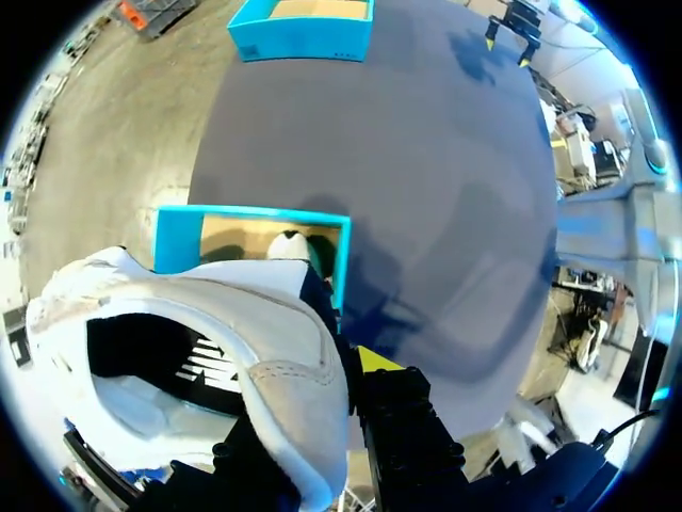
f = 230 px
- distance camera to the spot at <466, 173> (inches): 16
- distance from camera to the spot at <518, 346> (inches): 18
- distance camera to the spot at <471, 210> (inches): 17
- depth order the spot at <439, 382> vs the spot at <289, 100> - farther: spot at <439, 382>
